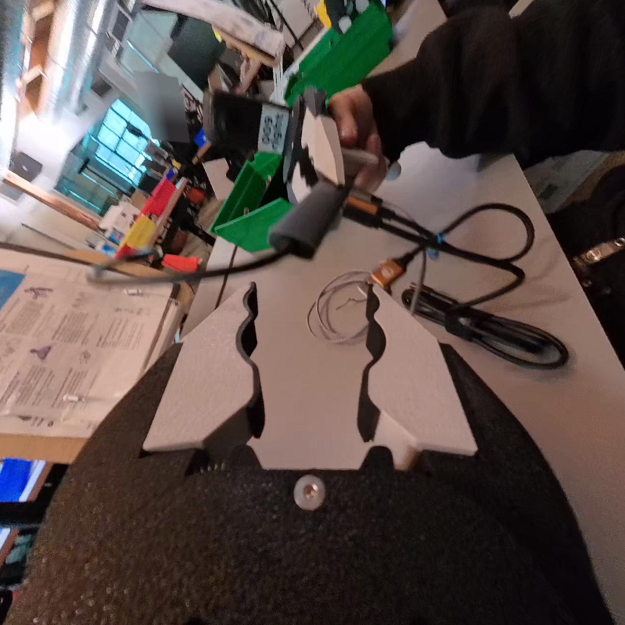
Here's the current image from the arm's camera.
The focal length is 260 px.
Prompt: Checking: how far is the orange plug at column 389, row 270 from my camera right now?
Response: 17.0 centimetres

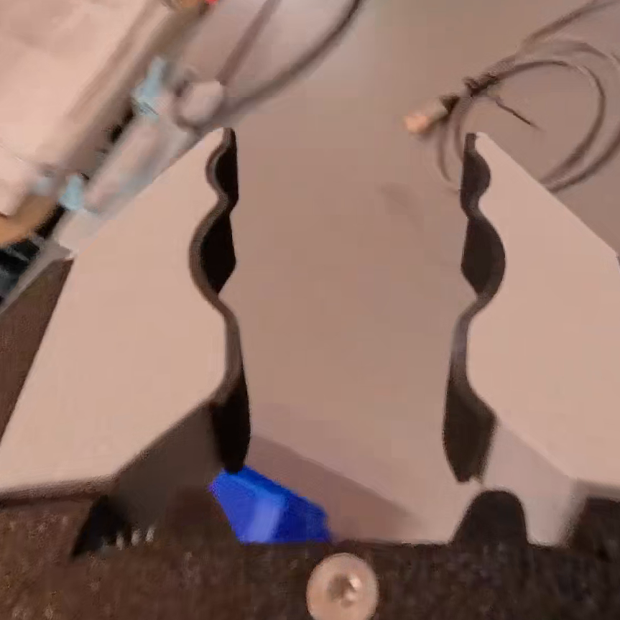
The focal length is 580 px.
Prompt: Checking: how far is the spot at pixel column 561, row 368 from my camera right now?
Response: 7.7 centimetres

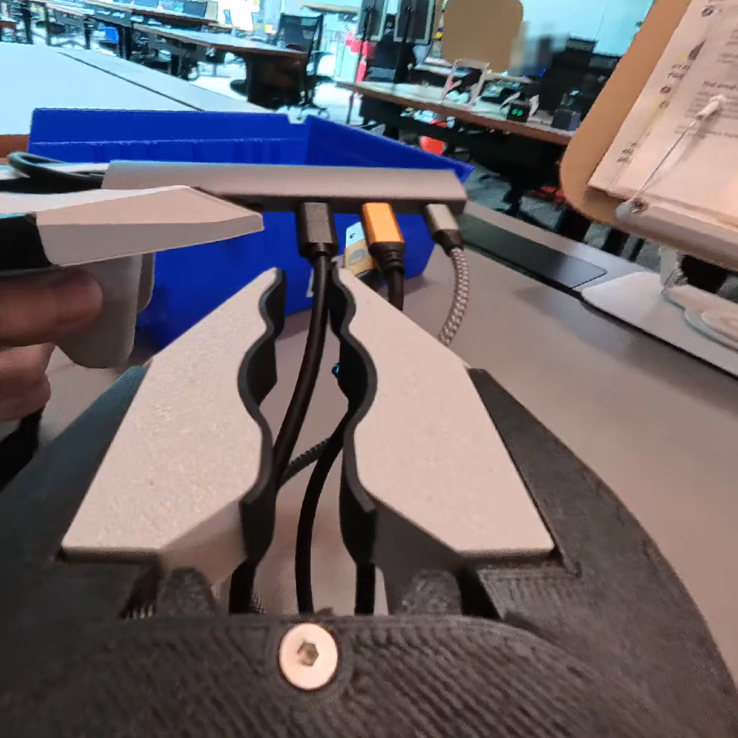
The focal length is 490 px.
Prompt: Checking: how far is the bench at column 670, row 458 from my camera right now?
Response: 31.5 centimetres

